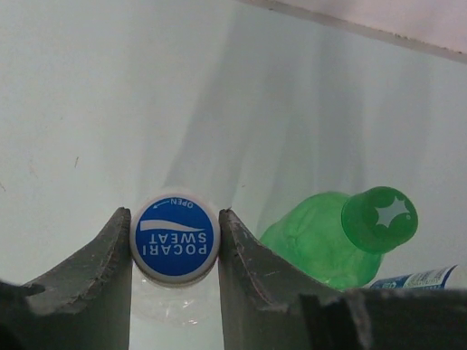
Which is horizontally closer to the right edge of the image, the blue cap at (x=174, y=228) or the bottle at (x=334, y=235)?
The bottle
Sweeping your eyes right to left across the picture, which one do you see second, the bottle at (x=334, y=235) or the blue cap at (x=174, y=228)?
The blue cap
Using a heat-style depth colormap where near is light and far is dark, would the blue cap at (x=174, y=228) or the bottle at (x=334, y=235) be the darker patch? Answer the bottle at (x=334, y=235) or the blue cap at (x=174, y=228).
The bottle
